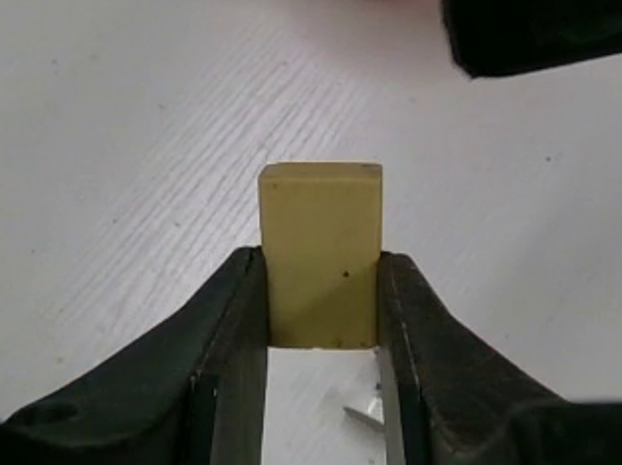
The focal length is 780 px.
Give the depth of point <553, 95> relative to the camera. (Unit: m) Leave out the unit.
0.378
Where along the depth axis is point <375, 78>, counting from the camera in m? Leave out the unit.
0.381
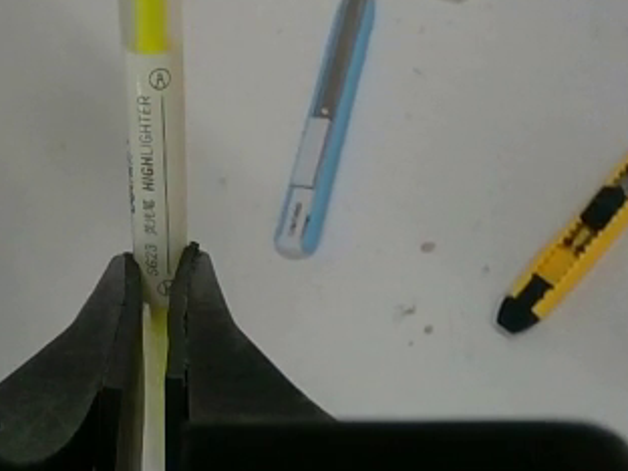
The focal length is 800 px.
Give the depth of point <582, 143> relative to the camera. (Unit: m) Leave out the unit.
0.315
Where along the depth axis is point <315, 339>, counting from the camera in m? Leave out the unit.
0.341
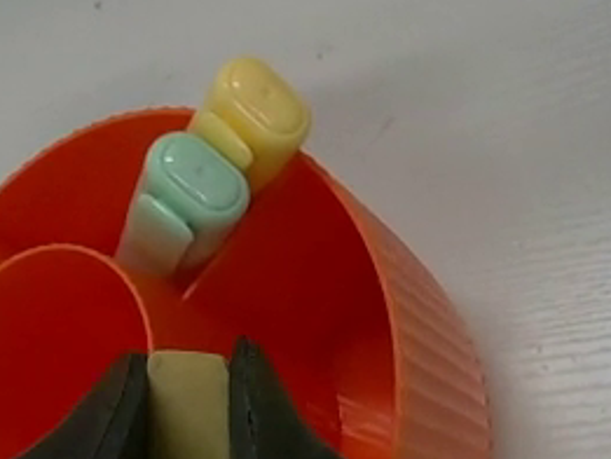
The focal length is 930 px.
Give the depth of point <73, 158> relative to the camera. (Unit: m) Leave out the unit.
0.250
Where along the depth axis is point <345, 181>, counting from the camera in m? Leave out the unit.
0.314
